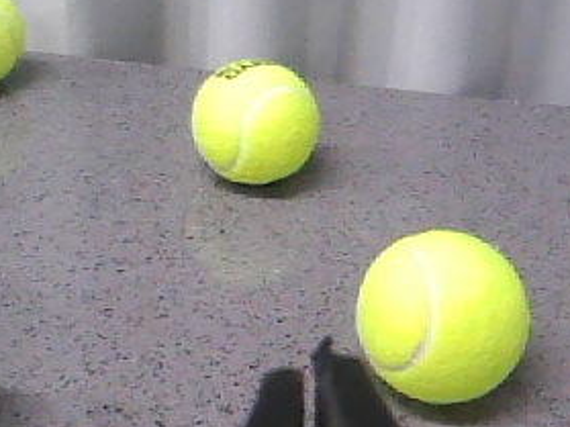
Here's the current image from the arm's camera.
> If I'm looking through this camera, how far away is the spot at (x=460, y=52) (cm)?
67.1 centimeters
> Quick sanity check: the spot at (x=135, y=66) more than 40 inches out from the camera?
nope
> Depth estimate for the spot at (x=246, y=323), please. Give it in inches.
17.3 inches
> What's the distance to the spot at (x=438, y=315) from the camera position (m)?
0.370 meters
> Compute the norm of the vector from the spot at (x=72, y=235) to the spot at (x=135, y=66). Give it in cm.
21.9 centimeters
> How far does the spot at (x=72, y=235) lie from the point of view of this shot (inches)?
19.3 inches
